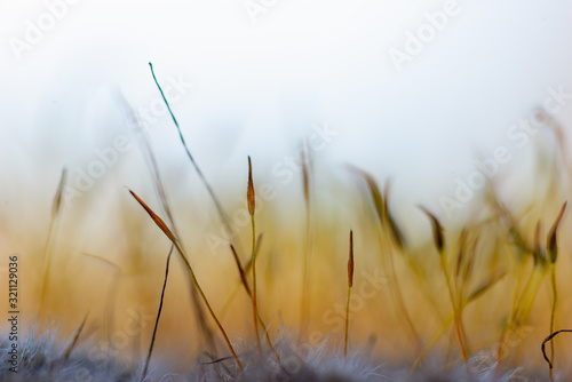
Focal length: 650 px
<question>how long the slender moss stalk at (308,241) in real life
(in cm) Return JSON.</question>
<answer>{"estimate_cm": 1.4}</answer>
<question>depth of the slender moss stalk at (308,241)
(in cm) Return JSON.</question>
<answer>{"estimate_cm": 4.7}</answer>
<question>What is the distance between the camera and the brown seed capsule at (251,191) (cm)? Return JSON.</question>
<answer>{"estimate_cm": 3.6}</answer>
